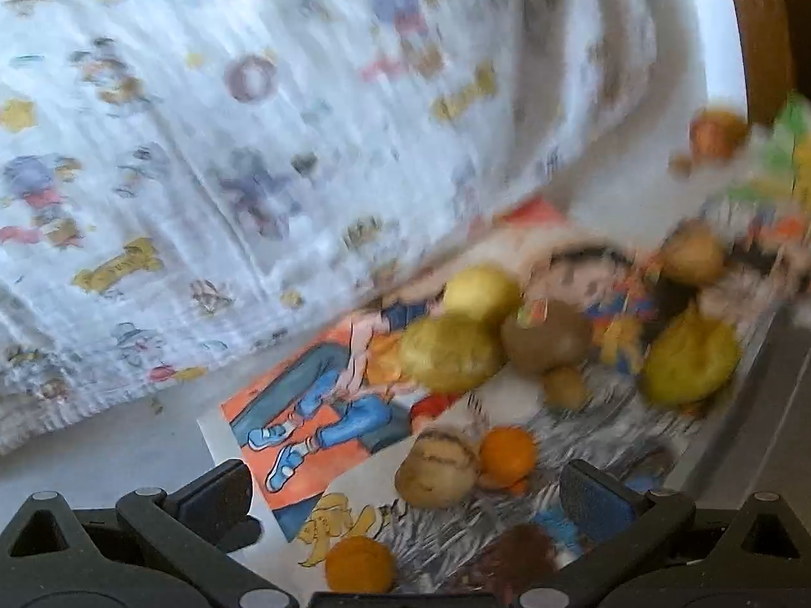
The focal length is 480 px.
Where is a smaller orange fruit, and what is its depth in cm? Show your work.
Pixel: (508, 455)
Edge pixels: (507, 488), (508, 427)
Size in pixels = sqrt((508 - 507)^2 + (488 - 427)^2) = 61 px
True size ≈ 3.6 cm
Distance = focal length * true size / size in pixels = 480 * 3.6 / 61 = 28.3 cm
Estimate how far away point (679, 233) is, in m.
0.324
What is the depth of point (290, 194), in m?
0.336
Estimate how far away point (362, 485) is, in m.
0.296
